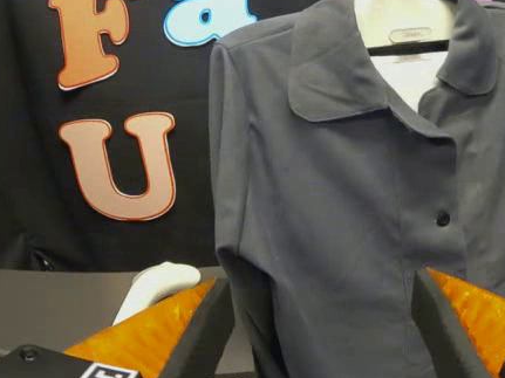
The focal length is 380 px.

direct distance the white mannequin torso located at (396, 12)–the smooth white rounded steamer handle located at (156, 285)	54.8 centimeters
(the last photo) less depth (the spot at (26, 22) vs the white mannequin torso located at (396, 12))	the white mannequin torso located at (396, 12)
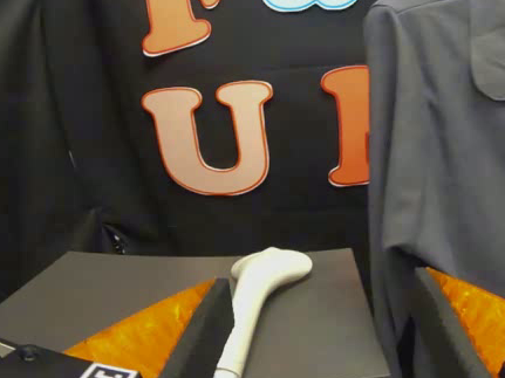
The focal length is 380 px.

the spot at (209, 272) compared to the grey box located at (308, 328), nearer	the grey box located at (308, 328)
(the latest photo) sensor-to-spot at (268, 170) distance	102.3 centimeters
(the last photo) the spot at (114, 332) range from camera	11.2 centimeters
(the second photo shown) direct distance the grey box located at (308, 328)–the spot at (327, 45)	74.4 centimeters
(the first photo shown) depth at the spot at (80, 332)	49.3 centimeters
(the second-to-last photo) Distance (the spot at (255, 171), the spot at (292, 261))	11.2 centimeters
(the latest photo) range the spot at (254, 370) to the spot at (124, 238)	97.6 centimeters
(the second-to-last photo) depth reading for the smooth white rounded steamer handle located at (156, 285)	58.1 centimeters
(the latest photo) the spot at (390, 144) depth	31.4 centimeters
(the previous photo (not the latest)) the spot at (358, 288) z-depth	39.2 centimeters
